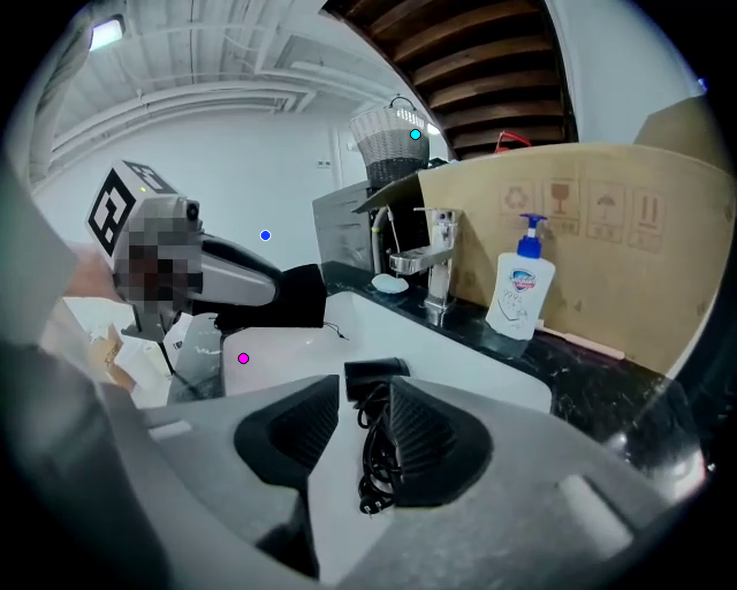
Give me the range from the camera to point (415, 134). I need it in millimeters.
around 657 mm
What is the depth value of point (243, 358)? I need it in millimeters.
around 246 mm
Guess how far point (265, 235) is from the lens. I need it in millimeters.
around 1897 mm
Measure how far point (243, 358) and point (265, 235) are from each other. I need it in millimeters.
around 2075 mm
